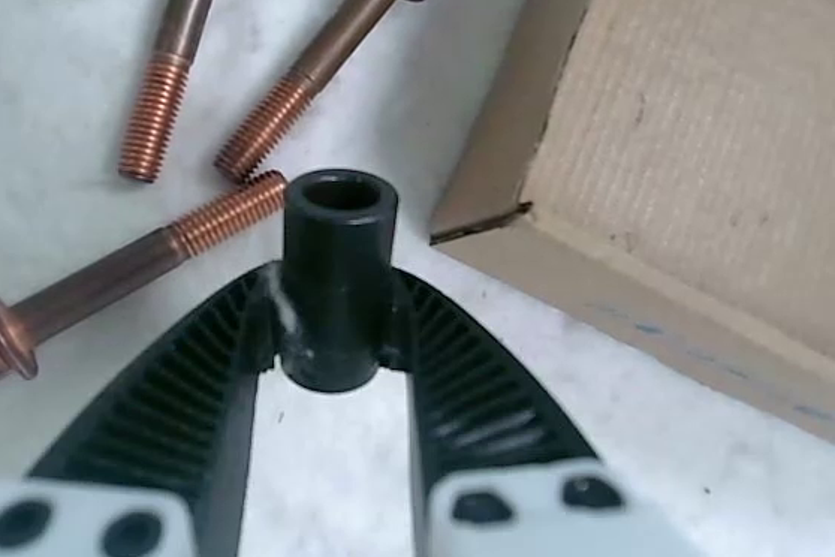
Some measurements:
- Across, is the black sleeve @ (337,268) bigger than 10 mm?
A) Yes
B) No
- A
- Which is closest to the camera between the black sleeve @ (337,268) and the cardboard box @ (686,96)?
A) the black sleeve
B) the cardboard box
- A
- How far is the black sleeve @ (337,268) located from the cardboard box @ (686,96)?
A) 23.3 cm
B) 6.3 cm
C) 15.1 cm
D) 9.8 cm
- C
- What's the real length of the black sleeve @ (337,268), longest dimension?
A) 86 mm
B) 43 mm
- B
